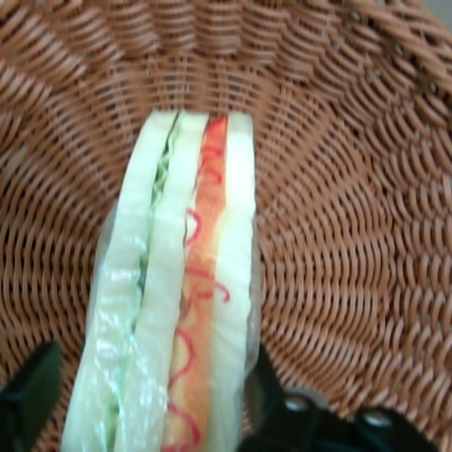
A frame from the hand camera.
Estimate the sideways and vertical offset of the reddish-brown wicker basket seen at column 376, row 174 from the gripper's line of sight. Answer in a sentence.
You point straight at the reddish-brown wicker basket seen at column 376, row 174 after moving 109 millimetres to the right and 68 millimetres up.
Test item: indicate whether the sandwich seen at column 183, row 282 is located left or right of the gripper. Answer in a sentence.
To center on the sandwich seen at column 183, row 282, the arm must translate right.
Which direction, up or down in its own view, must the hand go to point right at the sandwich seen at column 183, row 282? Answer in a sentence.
In this camera frame, the fingers aim at the sandwich seen at column 183, row 282 once they move up.
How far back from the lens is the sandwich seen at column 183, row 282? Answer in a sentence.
Relative to the camera, the sandwich seen at column 183, row 282 sits at a depth of 136 millimetres.
